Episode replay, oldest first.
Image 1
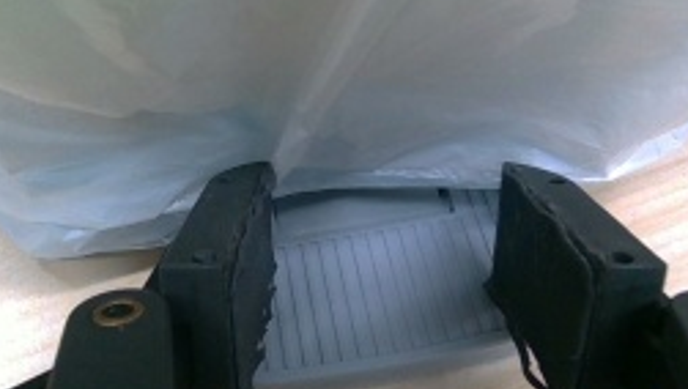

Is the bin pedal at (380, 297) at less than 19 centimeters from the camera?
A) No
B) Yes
B
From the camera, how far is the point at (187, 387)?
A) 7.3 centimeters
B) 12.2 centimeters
A
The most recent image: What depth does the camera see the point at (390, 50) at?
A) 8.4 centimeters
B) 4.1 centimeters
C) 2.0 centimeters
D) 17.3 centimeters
A
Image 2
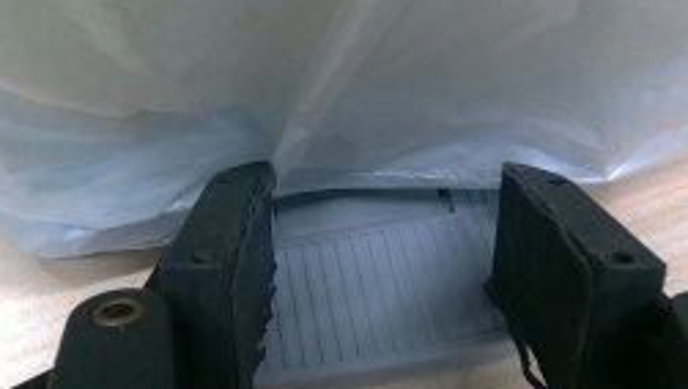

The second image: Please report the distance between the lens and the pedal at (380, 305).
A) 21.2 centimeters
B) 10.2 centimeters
B
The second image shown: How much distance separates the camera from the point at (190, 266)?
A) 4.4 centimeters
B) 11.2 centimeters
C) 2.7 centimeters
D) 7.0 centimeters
D
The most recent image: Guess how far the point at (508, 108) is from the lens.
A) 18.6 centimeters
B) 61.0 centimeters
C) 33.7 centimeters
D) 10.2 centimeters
D
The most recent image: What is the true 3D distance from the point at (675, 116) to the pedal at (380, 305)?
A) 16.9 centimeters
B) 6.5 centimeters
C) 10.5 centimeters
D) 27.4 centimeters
B
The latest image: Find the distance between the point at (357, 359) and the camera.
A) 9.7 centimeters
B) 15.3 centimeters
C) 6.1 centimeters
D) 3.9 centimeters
A
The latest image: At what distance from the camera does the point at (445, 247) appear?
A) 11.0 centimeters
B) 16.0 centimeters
A
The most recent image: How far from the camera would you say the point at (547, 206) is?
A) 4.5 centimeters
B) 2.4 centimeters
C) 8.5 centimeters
C
